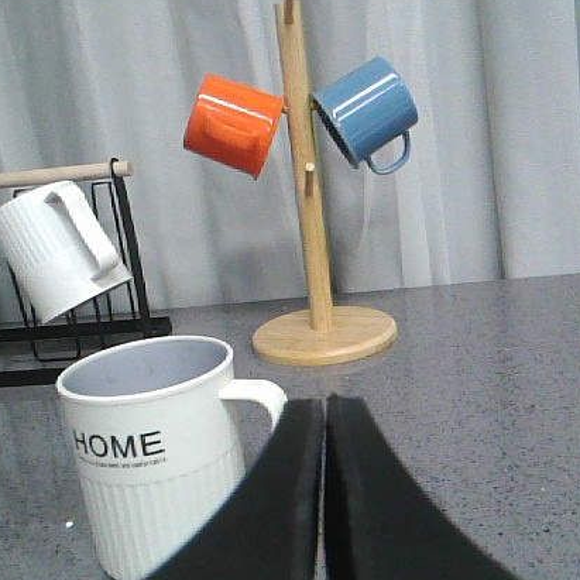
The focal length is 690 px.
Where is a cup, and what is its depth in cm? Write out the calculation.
Pixel: (151, 432)
Endpoints: (84, 498), (229, 348)
Apparent size = sqrt((229 - 84)**2 + (498 - 348)**2) = 209 px
Actual size ~ 9.6 cm
Depth = focal length * actual size / apparent size = 690 * 9.6 / 209 = 31.7 cm
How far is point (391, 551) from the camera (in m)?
0.070
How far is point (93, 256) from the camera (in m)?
0.567
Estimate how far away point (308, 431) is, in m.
0.099
